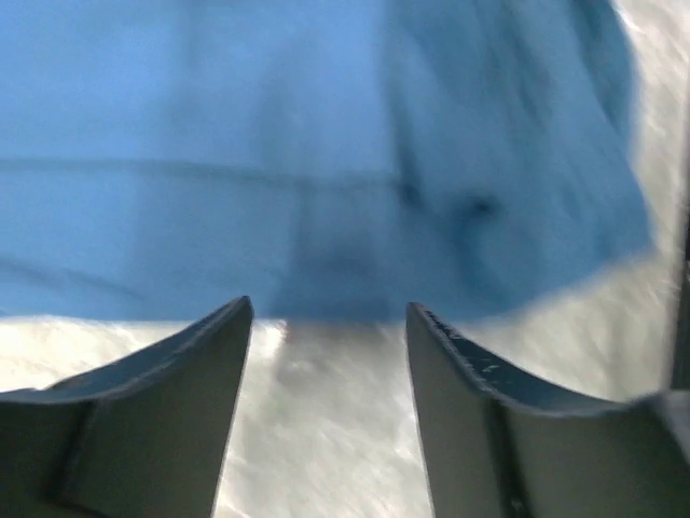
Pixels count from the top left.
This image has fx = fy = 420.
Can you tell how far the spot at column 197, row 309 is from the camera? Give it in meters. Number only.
0.215

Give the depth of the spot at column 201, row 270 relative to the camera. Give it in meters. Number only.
0.214

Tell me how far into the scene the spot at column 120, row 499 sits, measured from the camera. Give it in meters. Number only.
0.070

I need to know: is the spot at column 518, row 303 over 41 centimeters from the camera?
No.

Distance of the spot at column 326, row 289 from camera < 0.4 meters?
Yes.

